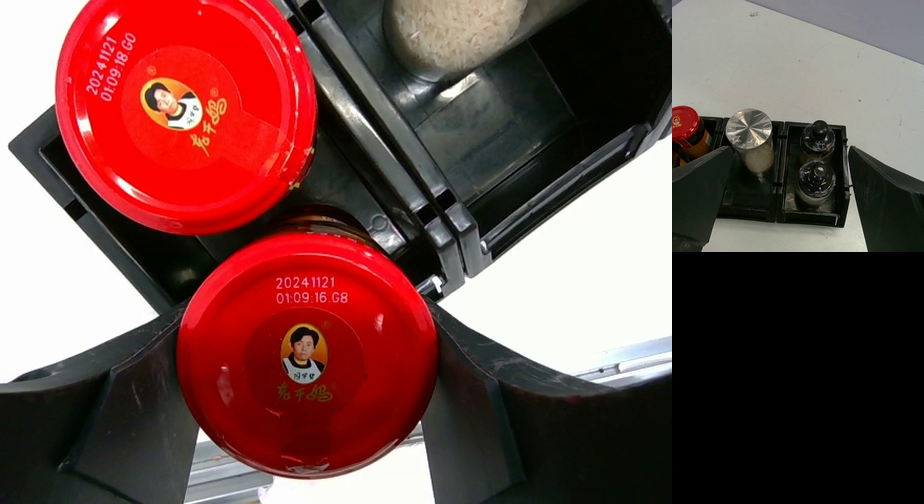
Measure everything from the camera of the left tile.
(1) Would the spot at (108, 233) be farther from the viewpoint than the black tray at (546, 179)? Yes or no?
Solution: No
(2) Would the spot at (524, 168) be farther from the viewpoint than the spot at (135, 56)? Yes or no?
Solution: Yes
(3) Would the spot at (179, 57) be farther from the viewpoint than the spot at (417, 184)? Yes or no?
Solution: No
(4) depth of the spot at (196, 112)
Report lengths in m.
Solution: 0.104 meters
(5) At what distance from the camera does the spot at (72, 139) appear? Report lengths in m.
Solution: 0.104 meters
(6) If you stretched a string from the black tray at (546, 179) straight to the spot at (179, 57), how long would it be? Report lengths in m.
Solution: 0.186 meters
